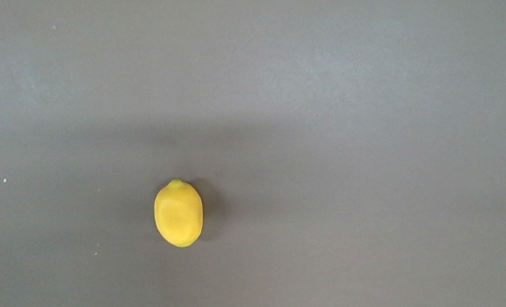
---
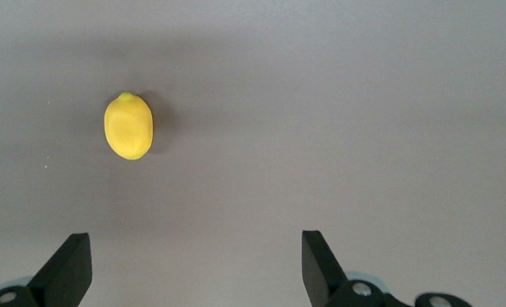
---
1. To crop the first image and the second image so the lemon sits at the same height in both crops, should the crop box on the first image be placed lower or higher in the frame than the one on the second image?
lower
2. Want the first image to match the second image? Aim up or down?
down
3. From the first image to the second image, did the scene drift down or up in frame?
up
